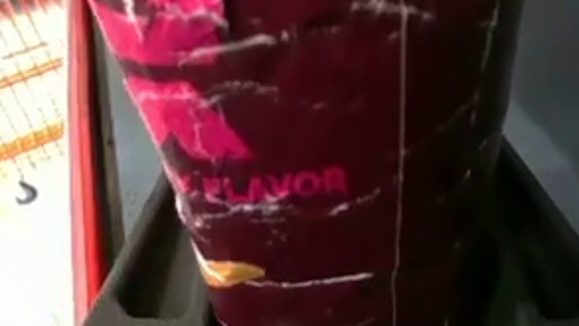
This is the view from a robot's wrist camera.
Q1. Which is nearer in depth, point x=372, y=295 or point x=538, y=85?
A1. point x=372, y=295

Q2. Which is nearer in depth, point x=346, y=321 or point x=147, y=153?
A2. point x=346, y=321

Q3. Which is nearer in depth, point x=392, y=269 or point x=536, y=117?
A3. point x=392, y=269

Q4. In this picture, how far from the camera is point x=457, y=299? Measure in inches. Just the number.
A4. 3.4

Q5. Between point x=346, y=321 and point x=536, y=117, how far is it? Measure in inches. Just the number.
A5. 6.4

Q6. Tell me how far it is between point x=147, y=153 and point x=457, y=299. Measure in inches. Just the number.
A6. 6.5

